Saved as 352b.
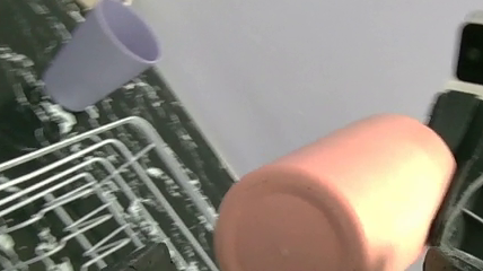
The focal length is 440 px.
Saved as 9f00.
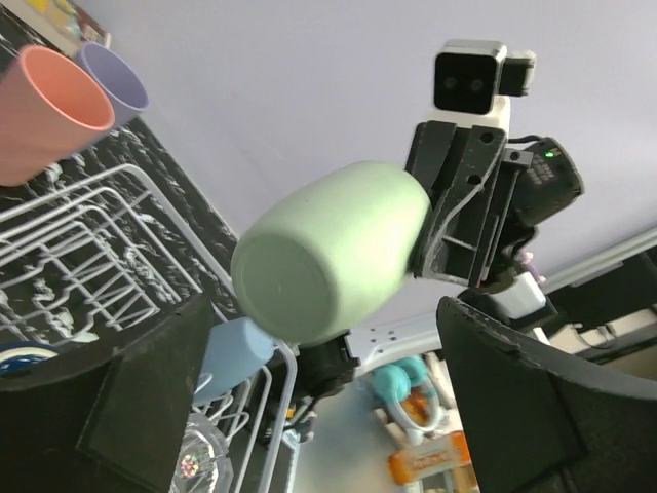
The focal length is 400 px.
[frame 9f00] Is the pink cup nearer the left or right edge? left
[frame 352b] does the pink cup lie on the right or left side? right
